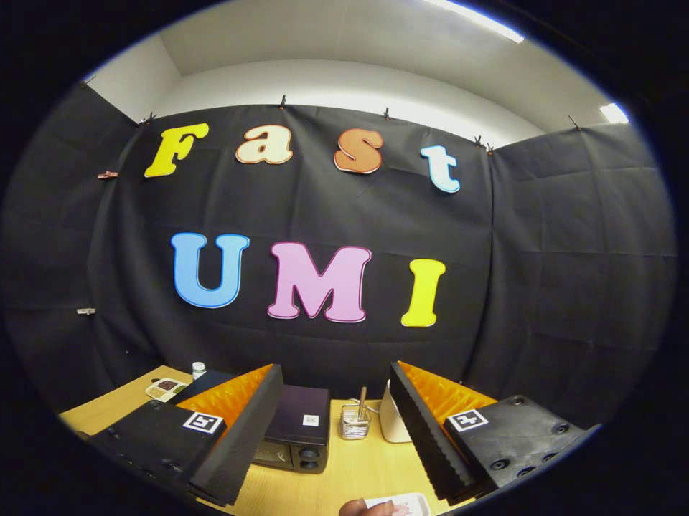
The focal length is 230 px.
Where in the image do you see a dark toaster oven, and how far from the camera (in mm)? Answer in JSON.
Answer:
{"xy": [298, 430], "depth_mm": 305}

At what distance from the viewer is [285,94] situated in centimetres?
93.0

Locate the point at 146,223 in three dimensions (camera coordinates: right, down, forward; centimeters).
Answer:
(-86.9, -18.6, 75.0)

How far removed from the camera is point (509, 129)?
44.29 inches

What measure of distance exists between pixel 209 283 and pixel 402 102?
1426mm

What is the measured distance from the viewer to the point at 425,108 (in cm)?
104.3

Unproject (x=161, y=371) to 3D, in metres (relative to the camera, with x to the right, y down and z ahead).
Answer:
(-0.788, 0.551, 0.660)

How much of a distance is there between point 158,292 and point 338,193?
87.8 cm

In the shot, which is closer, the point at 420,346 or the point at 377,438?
the point at 377,438

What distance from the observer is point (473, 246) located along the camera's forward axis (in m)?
0.94

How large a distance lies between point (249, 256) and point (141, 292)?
0.57 metres

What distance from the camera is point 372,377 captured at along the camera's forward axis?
0.82 m

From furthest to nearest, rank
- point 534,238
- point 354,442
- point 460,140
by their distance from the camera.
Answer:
1. point 460,140
2. point 534,238
3. point 354,442

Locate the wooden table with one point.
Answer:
(355,473)

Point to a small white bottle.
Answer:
(199, 370)

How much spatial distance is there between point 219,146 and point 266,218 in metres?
0.48

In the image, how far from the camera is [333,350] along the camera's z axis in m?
0.81

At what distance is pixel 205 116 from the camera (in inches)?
32.40

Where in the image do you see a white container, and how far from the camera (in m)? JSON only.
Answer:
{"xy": [392, 419], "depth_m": 0.453}

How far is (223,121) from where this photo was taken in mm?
832

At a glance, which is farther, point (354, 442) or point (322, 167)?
point (322, 167)
